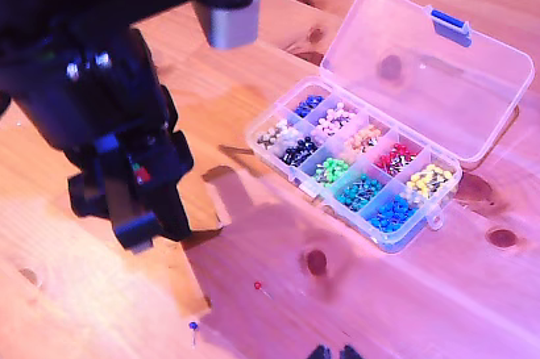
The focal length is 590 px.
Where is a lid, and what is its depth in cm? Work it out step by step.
Location: (452, 82)
Edges: (341, 26), (509, 116)
Apparent size = √((509 - 341)² + (116 - 26)²) = 191 px
True size ≈ 12.2 cm
Depth = focal length · true size / apparent size = 590 · 12.2 / 191 = 37.7 cm
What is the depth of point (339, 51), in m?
0.396
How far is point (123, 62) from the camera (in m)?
0.241
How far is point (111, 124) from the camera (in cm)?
25.7
